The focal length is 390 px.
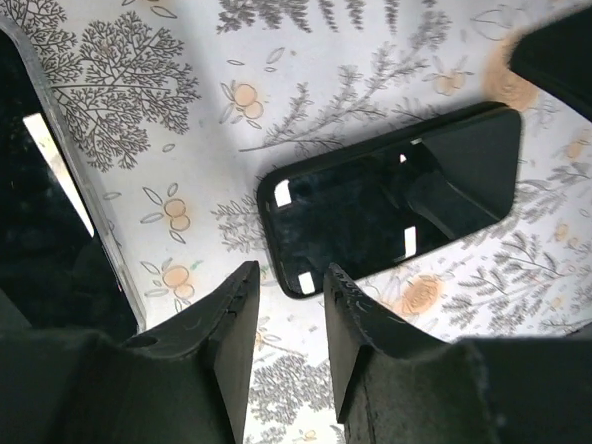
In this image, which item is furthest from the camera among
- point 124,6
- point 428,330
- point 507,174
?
point 428,330

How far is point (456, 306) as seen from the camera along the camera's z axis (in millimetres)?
275

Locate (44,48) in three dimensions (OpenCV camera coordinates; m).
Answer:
(-0.094, -0.065, 0.144)

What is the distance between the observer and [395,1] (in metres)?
0.180

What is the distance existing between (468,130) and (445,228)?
0.056 m

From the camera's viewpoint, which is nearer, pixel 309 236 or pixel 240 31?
pixel 240 31

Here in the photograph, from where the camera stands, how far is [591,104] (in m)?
0.126

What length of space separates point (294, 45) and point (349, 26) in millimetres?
28

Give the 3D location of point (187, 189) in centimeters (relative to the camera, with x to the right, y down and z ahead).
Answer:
(-5.1, -1.5, 18.2)

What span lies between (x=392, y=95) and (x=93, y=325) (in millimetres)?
183

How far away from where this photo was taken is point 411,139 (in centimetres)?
19.6

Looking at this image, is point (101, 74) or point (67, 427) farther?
point (101, 74)

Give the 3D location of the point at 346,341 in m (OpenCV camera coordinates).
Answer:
(0.010, 0.025, 0.080)

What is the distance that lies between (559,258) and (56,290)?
1.078 feet

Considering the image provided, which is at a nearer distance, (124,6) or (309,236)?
(124,6)

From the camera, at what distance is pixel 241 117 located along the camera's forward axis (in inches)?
6.98

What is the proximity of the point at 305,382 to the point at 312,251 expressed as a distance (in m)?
0.103

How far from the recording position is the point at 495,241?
26.3cm

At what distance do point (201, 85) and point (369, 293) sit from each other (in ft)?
0.508

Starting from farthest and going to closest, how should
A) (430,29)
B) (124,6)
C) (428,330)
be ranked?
1. (428,330)
2. (430,29)
3. (124,6)

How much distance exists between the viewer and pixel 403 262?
0.227m

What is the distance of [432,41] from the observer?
19.4 centimetres

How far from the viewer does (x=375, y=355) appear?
62 mm
